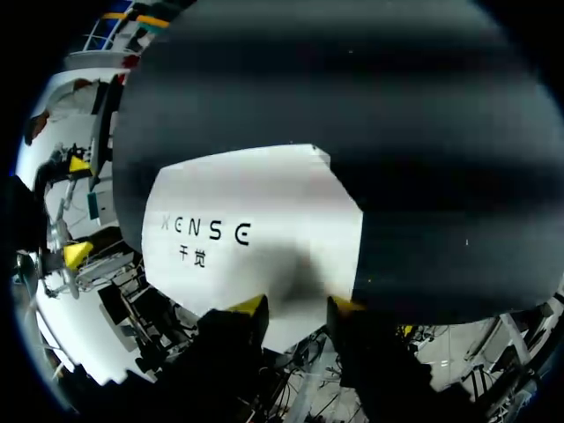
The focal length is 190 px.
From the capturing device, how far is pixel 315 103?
13.7 cm

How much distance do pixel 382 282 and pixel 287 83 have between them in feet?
0.692

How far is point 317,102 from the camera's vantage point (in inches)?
5.34

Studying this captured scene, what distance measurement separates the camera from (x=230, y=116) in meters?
0.169

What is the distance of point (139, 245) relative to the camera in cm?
35.6

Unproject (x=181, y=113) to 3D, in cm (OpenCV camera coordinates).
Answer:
(-16.8, -16.7, 19.7)

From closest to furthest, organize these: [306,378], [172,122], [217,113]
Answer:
1. [217,113]
2. [172,122]
3. [306,378]

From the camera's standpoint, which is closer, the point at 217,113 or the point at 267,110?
the point at 267,110

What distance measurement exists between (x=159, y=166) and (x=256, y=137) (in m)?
0.206

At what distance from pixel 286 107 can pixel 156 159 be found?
25.4 centimetres

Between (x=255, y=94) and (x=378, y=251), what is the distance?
196 mm

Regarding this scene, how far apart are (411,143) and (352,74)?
0.262ft

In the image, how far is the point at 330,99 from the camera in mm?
130

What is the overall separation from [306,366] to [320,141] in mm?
1125

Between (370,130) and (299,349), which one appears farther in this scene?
(299,349)

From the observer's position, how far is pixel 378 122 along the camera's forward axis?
122 millimetres

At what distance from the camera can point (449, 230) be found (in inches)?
4.69

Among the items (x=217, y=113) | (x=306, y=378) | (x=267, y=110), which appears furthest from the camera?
(x=306, y=378)

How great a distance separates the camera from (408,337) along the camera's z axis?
86.6 cm

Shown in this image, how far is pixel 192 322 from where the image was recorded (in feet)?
6.450

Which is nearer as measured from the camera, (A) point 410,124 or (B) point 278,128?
(A) point 410,124

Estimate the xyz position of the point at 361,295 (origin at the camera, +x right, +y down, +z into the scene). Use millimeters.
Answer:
(67, 69, 166)

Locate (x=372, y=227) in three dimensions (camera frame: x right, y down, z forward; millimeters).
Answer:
(66, 2, 147)
